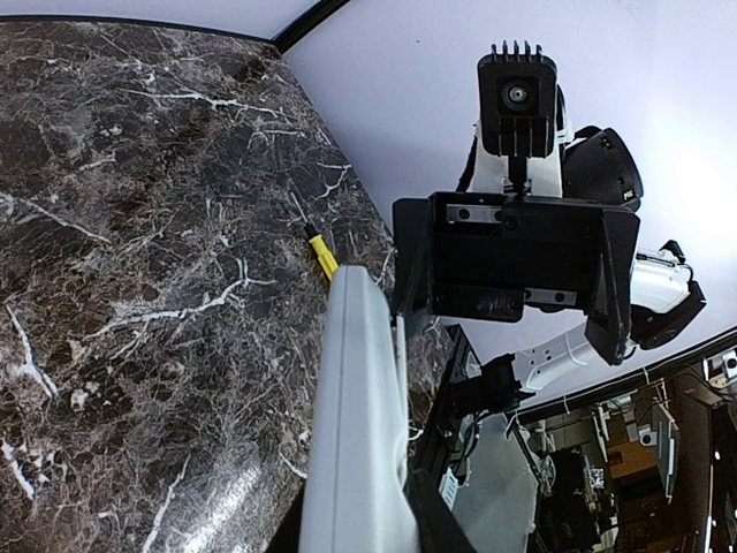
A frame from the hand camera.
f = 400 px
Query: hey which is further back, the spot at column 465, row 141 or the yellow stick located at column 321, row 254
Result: the spot at column 465, row 141
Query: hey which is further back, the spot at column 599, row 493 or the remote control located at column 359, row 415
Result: the spot at column 599, row 493
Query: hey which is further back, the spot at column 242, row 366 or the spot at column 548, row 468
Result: the spot at column 548, row 468
